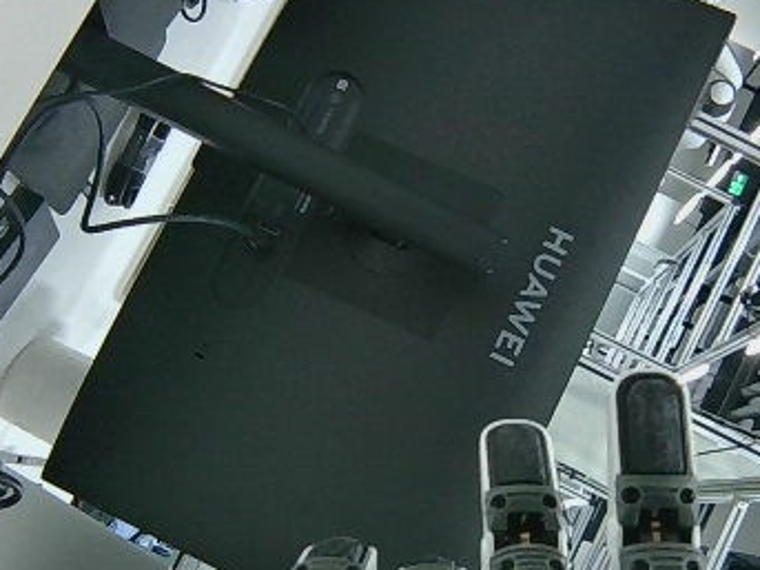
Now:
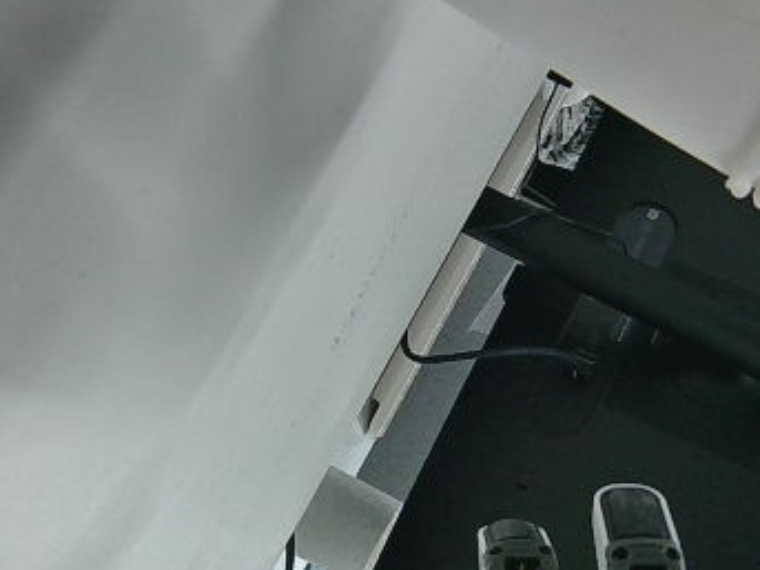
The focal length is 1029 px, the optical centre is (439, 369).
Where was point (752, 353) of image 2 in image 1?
[396, 219]
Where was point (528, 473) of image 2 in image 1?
[207, 345]
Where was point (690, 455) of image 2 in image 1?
[362, 325]
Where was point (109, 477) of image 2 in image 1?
out of view
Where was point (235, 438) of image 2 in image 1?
out of view
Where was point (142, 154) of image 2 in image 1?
out of view
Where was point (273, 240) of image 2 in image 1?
out of view
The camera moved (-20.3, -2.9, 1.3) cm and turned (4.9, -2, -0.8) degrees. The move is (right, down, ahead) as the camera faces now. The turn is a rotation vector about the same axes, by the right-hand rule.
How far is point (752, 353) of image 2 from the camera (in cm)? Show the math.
In image 1: (396, 219)
Lens distortion: small
With the camera's turn undone = (396, 219) rotated by (-4.9, 2, 0.8) degrees = (434, 308)
Disparity in x = 434 - 752 = -318 px
Pixels from centre = 434 - 439 = -5 px
Depth = (focal length * move right - pixels from centre * move ahead) / disparity = (1029 * (-20.3) - (-5) * 1.3) / (-318) = (-20888.7 - (-6.5)) / (-318) = -20882.2 / (-318) = 65.7 cm
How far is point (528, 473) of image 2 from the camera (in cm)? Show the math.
In image 1: (207, 345)
Lens distortion: small
With the camera's turn undone = (207, 345) rotated by (-4.9, 2, 0.8) degrees = (244, 430)
Disparity in x = 244 - 528 = -284 px
Pixels from centre = 244 - 439 = -195 px
Depth = (focal length * move right - pixels from centre * move ahead) / disparity = (1029 * (-20.3) - (-195) * 1.3) / (-284) = (-20888.7 - (-253.5)) / (-284) = -20635.2 / (-284) = 72.7 cm
